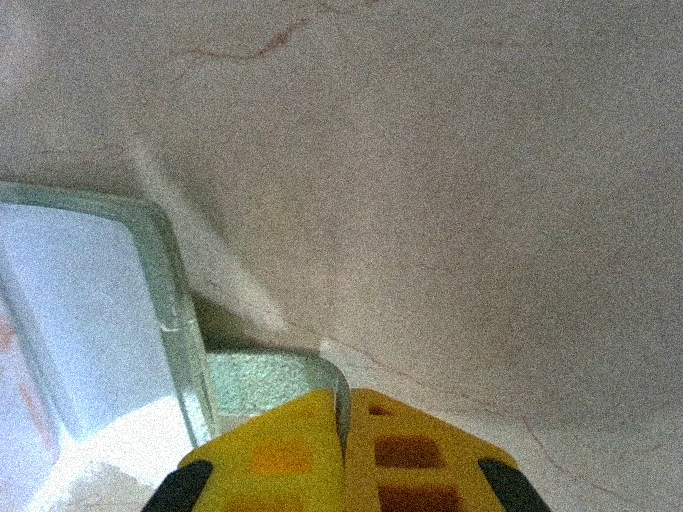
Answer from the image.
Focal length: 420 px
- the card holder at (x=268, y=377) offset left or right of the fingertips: 1.9cm to the left
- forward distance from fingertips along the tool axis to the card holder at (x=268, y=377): 1.3cm
